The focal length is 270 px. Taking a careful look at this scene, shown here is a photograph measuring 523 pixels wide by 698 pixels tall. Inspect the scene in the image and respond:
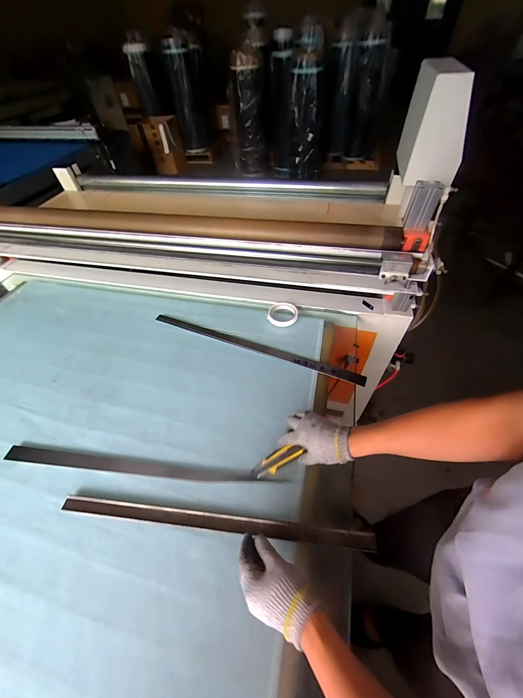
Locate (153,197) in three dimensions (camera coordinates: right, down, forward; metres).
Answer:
(-0.553, -0.771, 1.362)

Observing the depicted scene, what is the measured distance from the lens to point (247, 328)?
861 mm

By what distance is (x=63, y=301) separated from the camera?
968 millimetres

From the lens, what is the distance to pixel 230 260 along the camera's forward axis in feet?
2.641

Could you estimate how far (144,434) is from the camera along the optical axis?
0.620 m

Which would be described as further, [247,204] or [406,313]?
[247,204]

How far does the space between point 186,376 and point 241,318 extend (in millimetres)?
264

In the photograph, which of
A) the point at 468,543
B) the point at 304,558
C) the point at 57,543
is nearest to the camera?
the point at 468,543

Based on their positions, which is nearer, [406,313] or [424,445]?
[424,445]

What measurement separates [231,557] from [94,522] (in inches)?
10.70

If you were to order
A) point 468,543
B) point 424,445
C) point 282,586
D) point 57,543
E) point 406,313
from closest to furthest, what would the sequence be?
point 468,543
point 282,586
point 424,445
point 57,543
point 406,313

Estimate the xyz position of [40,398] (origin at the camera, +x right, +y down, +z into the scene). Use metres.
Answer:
(-0.575, 0.130, 0.695)

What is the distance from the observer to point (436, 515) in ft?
1.708

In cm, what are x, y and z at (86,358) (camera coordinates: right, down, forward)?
(-51.0, 2.8, 77.9)

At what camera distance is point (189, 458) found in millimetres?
579

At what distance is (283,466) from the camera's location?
21.18 inches

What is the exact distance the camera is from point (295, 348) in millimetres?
856

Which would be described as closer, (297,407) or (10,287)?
(297,407)

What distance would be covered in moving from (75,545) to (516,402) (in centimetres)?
74.0

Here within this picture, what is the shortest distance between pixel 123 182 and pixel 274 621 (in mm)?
1698

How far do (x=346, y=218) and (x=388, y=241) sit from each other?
0.509 m

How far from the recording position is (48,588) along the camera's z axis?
45.1 cm

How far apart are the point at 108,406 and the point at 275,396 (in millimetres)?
420
